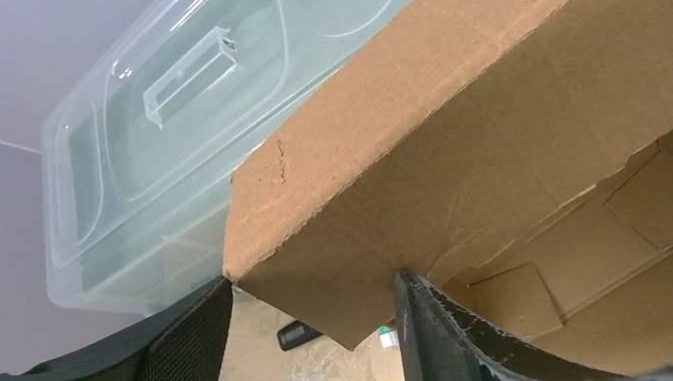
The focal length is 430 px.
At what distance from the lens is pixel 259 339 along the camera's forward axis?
19.21 inches

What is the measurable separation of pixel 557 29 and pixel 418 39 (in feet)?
0.134

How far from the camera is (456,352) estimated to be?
3.63 inches

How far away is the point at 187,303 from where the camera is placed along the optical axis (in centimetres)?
11.5

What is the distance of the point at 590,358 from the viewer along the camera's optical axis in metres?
0.307

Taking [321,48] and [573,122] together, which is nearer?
[573,122]

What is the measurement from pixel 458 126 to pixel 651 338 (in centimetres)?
28.4

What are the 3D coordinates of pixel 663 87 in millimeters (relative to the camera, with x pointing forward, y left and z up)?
(117, -90, 28)

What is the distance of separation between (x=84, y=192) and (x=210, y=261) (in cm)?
11.9

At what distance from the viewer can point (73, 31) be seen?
1.462 feet

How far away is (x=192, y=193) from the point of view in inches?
10.71

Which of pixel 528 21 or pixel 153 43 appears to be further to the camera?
pixel 153 43

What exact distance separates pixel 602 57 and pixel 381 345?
350 millimetres

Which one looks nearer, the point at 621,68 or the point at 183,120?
the point at 621,68

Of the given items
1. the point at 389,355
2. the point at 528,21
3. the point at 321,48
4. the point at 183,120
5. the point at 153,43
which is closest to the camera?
the point at 528,21

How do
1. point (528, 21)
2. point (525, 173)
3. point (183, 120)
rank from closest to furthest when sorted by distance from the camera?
point (528, 21) < point (525, 173) < point (183, 120)

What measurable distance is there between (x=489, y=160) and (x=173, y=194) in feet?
0.717

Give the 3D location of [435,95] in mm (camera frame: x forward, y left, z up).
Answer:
(113, -26, 25)

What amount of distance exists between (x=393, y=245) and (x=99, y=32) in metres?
0.450

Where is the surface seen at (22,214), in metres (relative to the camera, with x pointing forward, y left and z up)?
(0.536, 0.393, -0.031)

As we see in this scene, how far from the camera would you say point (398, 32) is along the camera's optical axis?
14.3 centimetres

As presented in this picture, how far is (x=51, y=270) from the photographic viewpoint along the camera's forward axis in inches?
13.79

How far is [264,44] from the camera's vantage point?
0.264 metres
